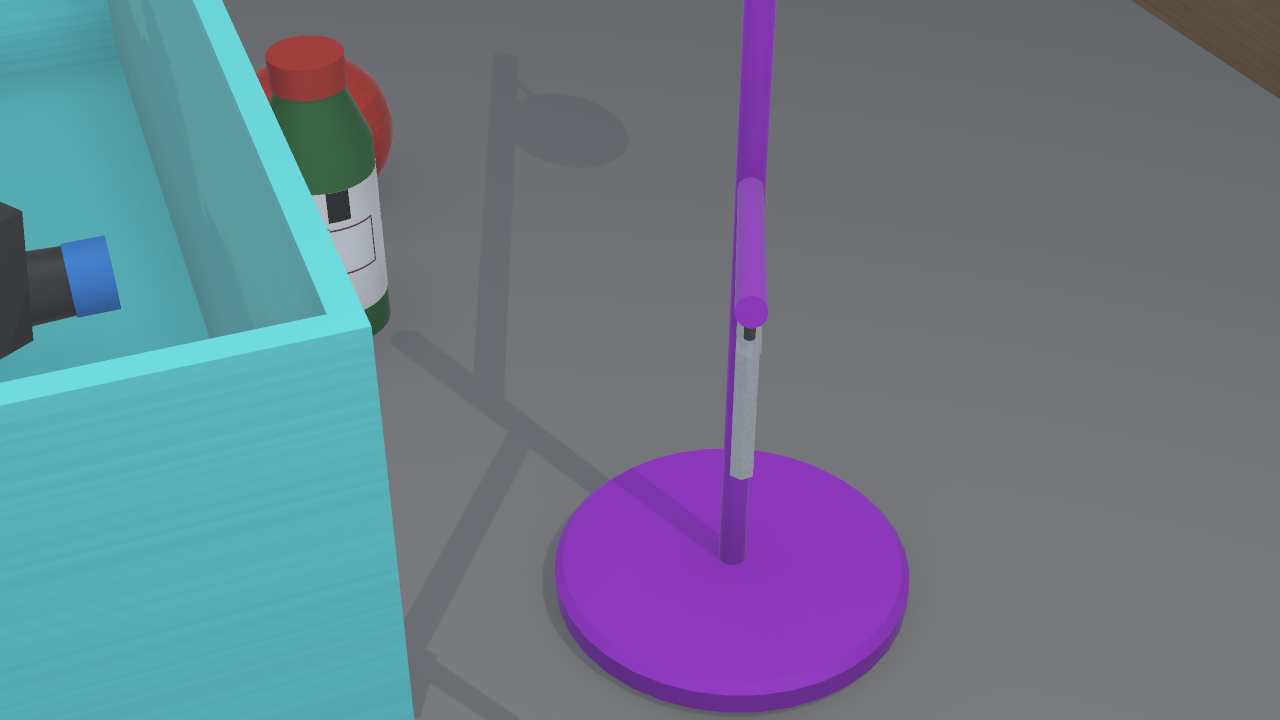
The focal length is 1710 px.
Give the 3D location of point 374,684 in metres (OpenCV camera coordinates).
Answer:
(-0.063, 0.077, 0.405)

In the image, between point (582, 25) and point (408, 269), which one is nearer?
point (408, 269)

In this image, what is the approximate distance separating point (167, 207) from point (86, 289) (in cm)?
13.3

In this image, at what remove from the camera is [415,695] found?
0.559m

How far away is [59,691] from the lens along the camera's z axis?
370 millimetres

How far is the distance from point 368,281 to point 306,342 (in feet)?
1.195

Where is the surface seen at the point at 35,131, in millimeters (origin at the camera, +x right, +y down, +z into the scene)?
(-301, -114, 852)

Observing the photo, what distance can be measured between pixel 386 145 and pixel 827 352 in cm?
22.9

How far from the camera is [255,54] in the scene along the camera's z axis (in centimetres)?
92.7

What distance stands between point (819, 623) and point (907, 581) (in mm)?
39

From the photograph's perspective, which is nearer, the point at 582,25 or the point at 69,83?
the point at 69,83

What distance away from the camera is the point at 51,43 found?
35.34 inches

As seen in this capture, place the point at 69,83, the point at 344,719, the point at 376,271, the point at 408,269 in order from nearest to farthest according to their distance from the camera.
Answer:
the point at 344,719, the point at 376,271, the point at 408,269, the point at 69,83

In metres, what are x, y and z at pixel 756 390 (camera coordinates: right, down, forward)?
(0.028, 0.007, 0.412)

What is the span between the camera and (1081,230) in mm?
788

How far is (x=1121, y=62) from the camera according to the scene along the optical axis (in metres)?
0.925

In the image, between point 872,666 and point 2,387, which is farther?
point 872,666

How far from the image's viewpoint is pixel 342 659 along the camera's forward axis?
396mm

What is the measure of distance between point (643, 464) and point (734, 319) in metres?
0.118

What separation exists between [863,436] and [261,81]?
31.7 centimetres

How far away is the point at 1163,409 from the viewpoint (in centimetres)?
68.2

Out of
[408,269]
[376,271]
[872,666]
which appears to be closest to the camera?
[872,666]

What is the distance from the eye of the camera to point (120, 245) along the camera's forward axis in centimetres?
76.9
